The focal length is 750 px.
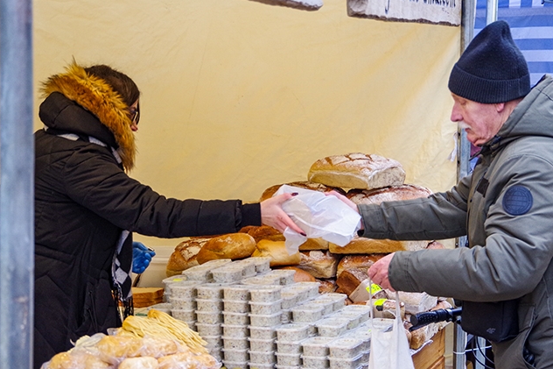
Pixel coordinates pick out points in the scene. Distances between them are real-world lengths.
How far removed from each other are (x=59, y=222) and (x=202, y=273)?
28.6 inches

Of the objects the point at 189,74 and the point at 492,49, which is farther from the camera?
the point at 189,74

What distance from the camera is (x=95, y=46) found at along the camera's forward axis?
5223 mm

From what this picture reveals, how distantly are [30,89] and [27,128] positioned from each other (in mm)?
72

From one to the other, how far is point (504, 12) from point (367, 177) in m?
4.09

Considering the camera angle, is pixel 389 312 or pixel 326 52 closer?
pixel 389 312

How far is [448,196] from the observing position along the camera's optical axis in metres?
3.44

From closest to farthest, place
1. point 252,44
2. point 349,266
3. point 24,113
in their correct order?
point 24,113, point 349,266, point 252,44

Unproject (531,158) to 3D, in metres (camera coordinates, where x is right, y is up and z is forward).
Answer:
(0.86, 0.09, 2.51)

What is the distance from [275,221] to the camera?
323 centimetres

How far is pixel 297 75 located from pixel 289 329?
7.74 ft

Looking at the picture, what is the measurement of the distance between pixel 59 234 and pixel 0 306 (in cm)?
181

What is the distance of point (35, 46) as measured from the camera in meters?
5.14

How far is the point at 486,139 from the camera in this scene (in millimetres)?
2836

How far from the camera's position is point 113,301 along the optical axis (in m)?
3.38

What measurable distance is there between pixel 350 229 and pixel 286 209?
30 cm

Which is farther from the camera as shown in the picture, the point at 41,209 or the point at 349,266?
the point at 349,266

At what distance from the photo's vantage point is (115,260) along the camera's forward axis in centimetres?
335

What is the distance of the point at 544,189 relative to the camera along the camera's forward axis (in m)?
2.46

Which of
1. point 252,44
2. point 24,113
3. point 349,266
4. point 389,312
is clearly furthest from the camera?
point 252,44

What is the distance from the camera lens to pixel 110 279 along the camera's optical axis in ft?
11.1

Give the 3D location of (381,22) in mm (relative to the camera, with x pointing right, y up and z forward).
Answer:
(690, 1066, 4963)

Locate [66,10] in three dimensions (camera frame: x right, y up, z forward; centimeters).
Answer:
(-143, 119, 520)
